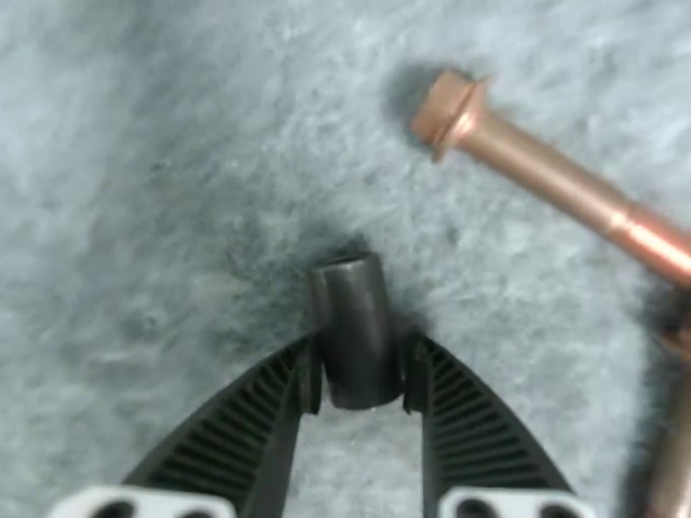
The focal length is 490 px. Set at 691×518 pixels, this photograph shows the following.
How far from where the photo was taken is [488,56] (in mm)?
102

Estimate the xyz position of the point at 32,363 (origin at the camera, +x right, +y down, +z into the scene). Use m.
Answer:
(-0.090, 0.029, 0.135)

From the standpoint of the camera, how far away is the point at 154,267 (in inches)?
4.86

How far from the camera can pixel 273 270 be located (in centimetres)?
11.8

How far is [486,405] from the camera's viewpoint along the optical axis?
0.095 metres

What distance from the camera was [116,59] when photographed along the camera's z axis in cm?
11.6

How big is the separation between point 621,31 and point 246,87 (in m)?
0.079

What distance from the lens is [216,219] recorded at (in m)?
0.118

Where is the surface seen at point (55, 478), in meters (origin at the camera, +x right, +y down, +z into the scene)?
(-0.088, 0.064, 0.141)

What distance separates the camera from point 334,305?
104mm

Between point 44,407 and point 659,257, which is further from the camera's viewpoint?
point 44,407

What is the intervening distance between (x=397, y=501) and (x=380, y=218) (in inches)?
2.80

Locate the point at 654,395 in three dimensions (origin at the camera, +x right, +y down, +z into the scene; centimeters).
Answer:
(6.5, 3.0, 10.7)

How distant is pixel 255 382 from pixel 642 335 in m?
0.084

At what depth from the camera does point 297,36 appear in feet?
0.354

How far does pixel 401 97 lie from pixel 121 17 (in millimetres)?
69

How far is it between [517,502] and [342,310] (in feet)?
0.160

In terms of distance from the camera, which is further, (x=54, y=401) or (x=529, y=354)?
(x=54, y=401)

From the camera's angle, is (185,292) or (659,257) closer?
(659,257)

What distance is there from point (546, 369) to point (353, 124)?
0.070m

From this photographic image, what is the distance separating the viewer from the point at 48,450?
0.459 ft
